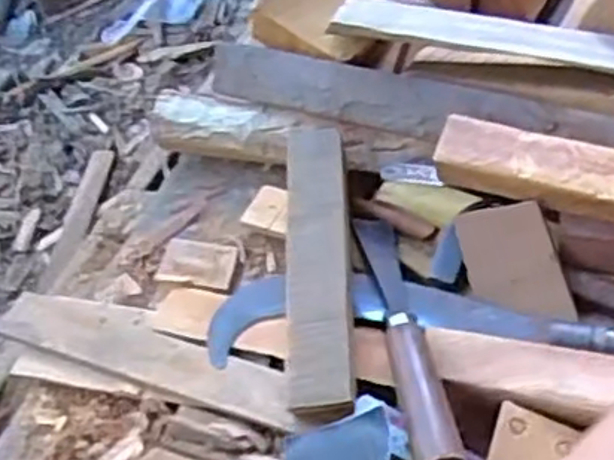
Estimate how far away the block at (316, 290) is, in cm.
71.8
